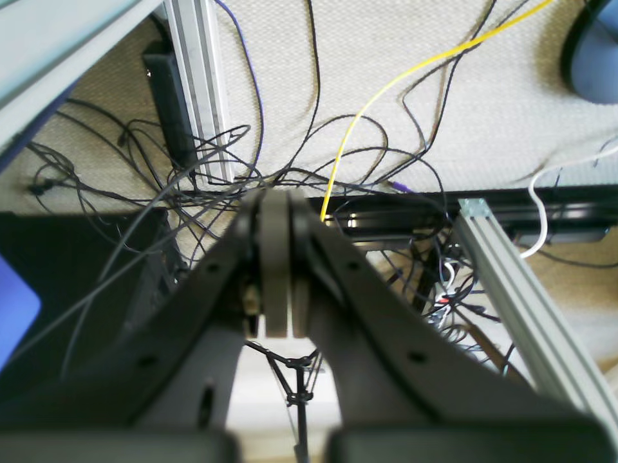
camera range to the spot at (510, 384) ... 56 millimetres
the spot at (93, 79) vs the spot at (163, 352) nearer ... the spot at (163, 352)
the spot at (134, 53) distance to camera ... 546 millimetres
